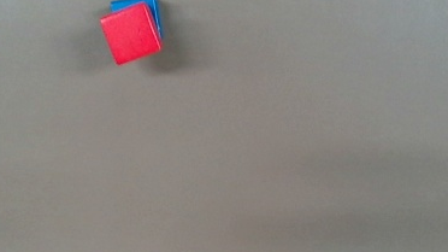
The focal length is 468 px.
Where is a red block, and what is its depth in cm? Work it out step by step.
Location: (130, 34)
Edges: (107, 42), (154, 24)
Apparent size = sqrt((154 - 107)^2 + (42 - 24)^2) = 50 px
Real size: about 5.0 cm
Distance from the camera = focal length * real size / apparent size = 468 * 5.0 / 50 = 46.8 cm
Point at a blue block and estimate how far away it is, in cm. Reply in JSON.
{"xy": [121, 5], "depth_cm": 50.9}
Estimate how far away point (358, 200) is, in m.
0.617
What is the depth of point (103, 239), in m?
0.635
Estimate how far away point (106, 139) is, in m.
0.595
